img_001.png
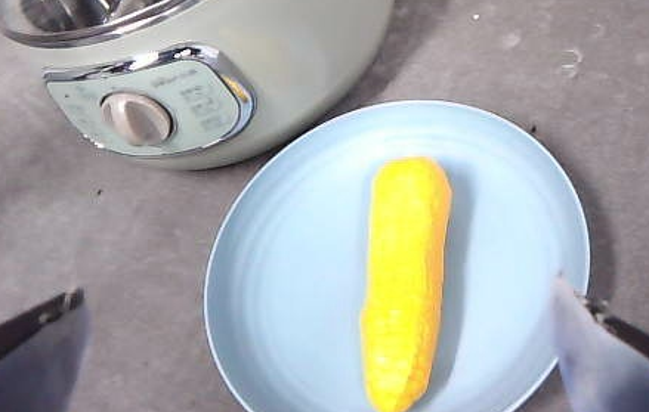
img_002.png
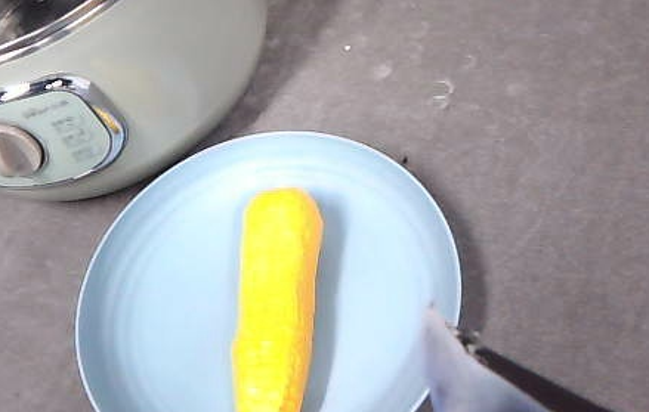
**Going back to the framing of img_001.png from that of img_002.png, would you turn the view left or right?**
left

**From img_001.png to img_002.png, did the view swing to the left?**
no

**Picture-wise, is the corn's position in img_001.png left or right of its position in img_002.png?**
right

